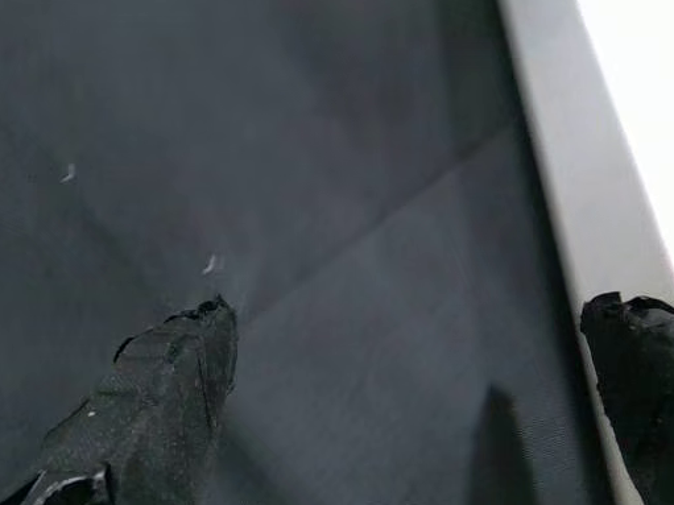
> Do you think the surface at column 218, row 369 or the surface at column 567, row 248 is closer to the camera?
The surface at column 218, row 369.
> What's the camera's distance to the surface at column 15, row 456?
10.9 cm.
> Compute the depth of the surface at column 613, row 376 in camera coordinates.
8.8 cm.
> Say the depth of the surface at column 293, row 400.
12.3 cm.
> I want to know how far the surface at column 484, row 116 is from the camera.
18.0 cm.
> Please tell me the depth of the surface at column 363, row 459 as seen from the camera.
11.8 cm.
